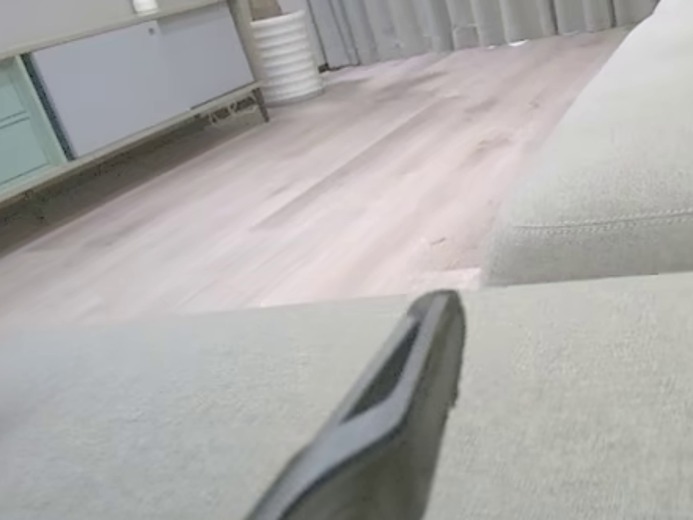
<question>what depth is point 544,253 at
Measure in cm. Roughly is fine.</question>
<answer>65 centimetres.</answer>
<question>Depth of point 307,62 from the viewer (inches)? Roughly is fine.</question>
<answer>148 inches.</answer>
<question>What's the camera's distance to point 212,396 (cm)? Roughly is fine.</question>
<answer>44 centimetres.</answer>
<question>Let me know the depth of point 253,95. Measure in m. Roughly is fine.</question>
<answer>3.65 metres.</answer>
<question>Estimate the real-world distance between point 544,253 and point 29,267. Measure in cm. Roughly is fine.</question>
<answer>192 centimetres.</answer>
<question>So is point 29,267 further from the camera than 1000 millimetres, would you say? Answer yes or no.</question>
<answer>Yes.</answer>
